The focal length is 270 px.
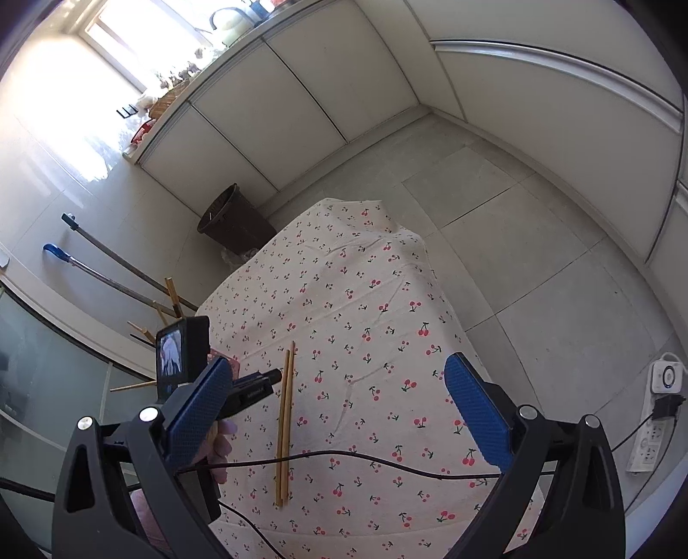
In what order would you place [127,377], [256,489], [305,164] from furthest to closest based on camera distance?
[305,164] → [127,377] → [256,489]

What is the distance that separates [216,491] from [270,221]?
4.146 ft

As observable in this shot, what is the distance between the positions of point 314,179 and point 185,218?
2.174ft

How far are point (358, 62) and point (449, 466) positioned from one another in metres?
1.261

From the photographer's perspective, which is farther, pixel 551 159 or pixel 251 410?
pixel 551 159

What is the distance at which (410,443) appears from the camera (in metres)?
0.230

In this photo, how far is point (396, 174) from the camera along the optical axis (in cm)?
93.2

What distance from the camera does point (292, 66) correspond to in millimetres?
786

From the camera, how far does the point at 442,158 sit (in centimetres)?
83.7

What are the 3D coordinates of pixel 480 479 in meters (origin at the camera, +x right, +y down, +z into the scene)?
(0.131, 0.181, 0.170)

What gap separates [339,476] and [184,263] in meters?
1.040

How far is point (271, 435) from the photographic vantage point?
32.9 cm

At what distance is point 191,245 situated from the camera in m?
1.071

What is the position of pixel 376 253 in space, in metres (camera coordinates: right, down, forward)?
(0.056, -0.048, 0.403)

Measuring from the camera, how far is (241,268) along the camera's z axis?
2.002 feet

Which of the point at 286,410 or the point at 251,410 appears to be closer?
the point at 286,410

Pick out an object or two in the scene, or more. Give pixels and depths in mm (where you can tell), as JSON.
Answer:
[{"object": "chopsticks", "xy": [286, 412], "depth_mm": 330}, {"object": "black cable", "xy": [342, 453]}]

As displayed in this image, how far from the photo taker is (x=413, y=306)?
316mm
